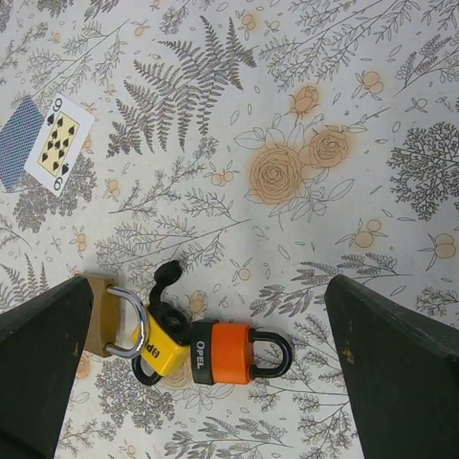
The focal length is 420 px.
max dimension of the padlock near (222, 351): 73 millimeters
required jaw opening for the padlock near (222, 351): 42 millimeters
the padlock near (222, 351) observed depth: 294 millimeters
